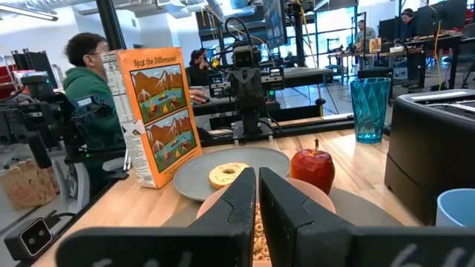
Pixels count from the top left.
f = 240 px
### The length of the box at pixel (145, 73) is what, in cm?
30.2 centimetres

### Please estimate how far the box at pixel (145, 73) lies from the bowl at pixel (317, 193). Give it in cm.
41.8 centimetres

